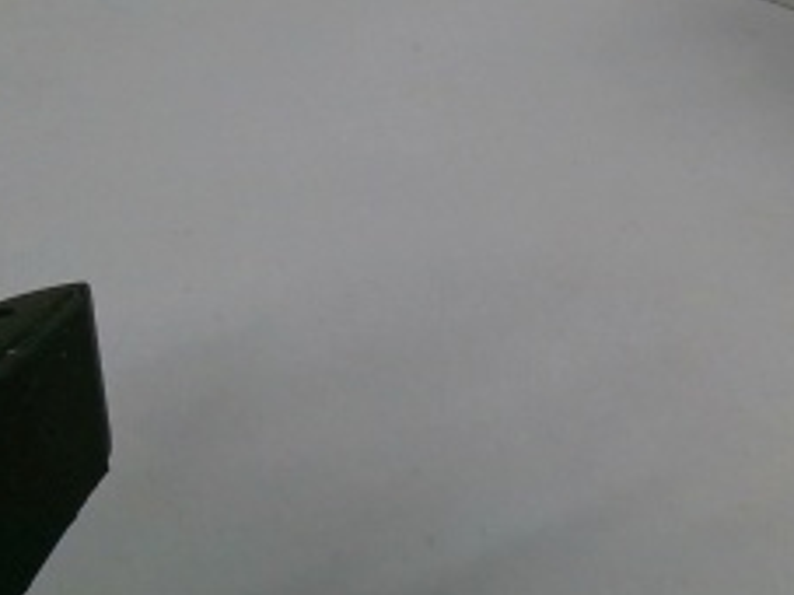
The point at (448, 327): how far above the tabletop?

0.0 centimetres

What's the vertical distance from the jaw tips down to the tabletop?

4.7 centimetres

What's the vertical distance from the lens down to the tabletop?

13.9 centimetres

